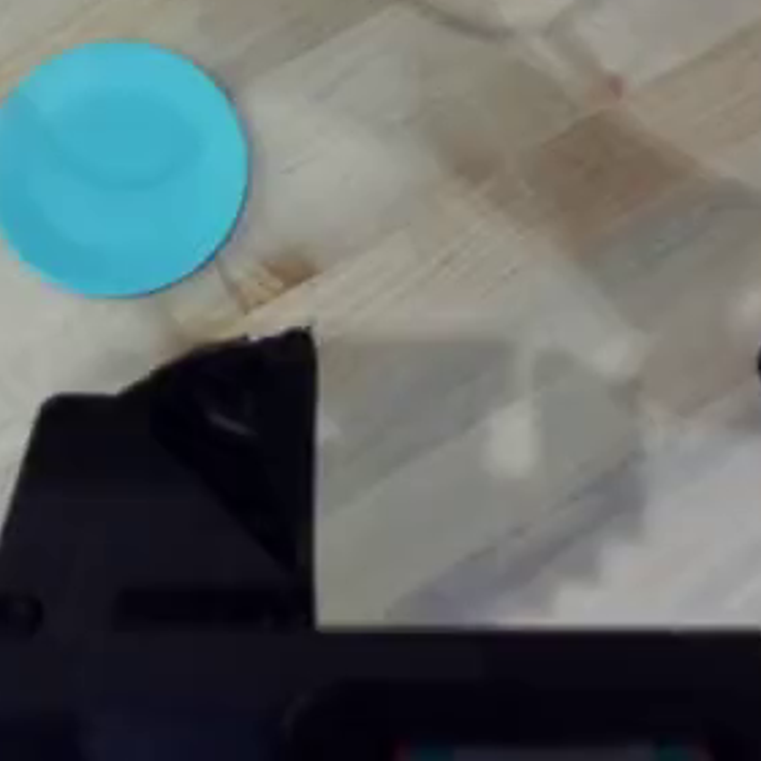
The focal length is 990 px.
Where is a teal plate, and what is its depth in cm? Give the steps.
Position in the image: (118, 169)
Edges: (116, 42), (116, 297)
Size in pixels = 297 − 42 = 255 px
Actual size ≈ 11.5 cm
Distance = focal length × actual size ÷ size in pixels = 990 × 11.5 ÷ 255 = 44.6 cm
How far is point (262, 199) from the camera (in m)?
0.44
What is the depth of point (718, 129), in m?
0.45
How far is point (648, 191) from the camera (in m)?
0.45
